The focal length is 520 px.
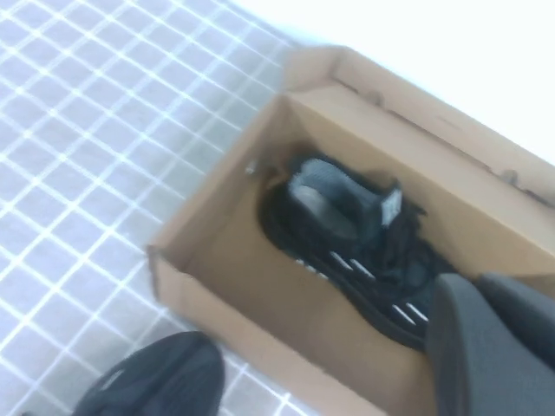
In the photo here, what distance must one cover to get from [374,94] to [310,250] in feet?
0.805

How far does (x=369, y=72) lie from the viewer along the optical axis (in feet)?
2.136

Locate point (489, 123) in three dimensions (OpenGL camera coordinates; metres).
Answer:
(0.267, 0.110, -0.641)

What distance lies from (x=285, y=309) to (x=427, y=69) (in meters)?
0.344

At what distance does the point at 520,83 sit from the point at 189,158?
1.252 feet

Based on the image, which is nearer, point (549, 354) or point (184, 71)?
point (549, 354)

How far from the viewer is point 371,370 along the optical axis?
20.54 inches

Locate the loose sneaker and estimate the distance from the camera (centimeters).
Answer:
(156, 381), 42.5 centimeters

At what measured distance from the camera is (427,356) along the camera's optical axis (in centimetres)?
53.7

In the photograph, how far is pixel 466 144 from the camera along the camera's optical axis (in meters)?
0.628

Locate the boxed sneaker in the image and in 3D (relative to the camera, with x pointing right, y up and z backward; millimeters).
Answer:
(346, 226), at (82, -14, -560)

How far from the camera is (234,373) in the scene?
0.502 metres

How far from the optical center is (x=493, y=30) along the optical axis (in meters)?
0.561

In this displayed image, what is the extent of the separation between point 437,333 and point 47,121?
59.2 cm

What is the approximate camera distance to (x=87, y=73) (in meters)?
0.650

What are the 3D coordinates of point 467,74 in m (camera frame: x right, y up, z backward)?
(0.231, 0.163, -0.613)

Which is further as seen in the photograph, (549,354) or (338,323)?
(338,323)

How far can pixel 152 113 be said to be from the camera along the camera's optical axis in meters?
0.636

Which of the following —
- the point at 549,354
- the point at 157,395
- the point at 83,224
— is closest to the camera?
the point at 549,354
